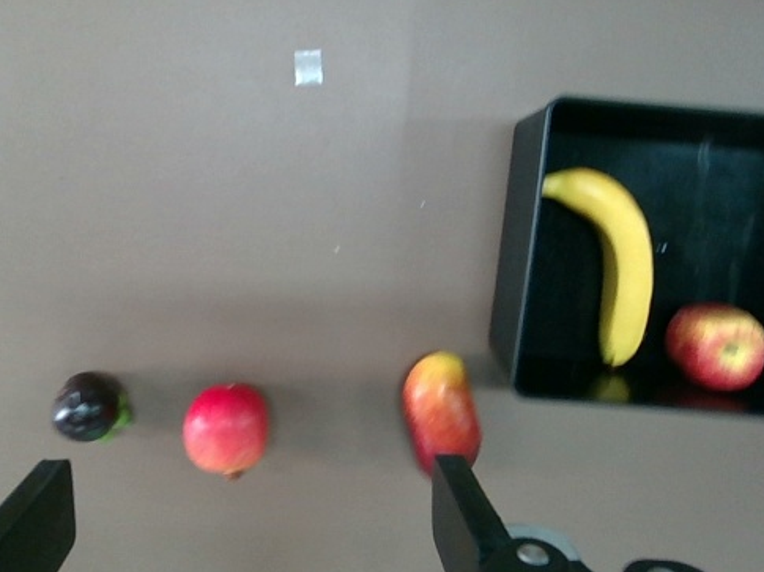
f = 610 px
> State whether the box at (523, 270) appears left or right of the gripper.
right
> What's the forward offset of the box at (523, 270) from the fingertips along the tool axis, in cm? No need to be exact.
32 cm
